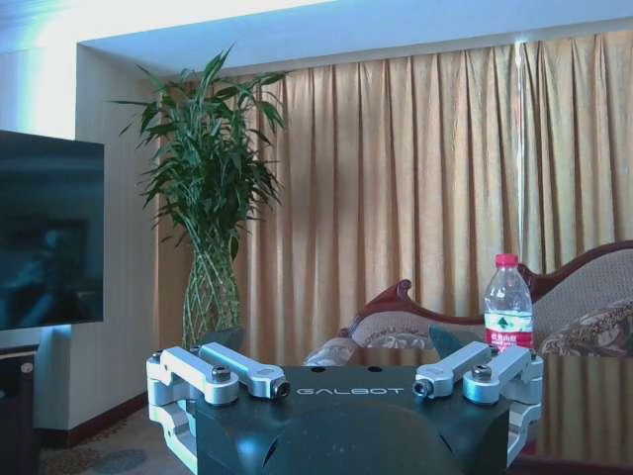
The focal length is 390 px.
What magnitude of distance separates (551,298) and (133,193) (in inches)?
100.47

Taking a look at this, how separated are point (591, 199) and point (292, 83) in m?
2.050

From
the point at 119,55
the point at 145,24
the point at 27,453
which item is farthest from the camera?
the point at 119,55

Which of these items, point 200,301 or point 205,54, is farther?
point 205,54

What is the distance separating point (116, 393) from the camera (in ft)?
7.951

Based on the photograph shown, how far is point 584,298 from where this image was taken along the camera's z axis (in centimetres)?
175.3

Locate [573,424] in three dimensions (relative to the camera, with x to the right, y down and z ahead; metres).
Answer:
(0.314, 0.224, 0.475)

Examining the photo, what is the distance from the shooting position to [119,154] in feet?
8.201

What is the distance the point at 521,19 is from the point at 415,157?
91.4cm

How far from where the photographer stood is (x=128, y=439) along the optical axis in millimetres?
2166

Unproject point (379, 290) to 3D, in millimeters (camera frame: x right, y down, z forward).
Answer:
(395, 311, 2513)

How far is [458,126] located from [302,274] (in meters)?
1.397

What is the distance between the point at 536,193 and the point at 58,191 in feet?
8.693

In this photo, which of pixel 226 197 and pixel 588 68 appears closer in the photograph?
pixel 226 197

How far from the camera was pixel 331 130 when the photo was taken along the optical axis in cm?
264.6

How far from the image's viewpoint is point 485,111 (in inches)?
95.94

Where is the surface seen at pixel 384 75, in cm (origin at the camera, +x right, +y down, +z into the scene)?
(44.2, -111.0, 259.0)

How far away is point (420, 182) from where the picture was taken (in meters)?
2.511

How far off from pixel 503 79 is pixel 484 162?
1.731 ft

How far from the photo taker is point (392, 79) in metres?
2.584

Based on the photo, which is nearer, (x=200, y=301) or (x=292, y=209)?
(x=200, y=301)

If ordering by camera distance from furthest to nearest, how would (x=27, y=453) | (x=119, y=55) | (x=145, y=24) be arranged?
1. (x=119, y=55)
2. (x=145, y=24)
3. (x=27, y=453)

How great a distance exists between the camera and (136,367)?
261.7 cm
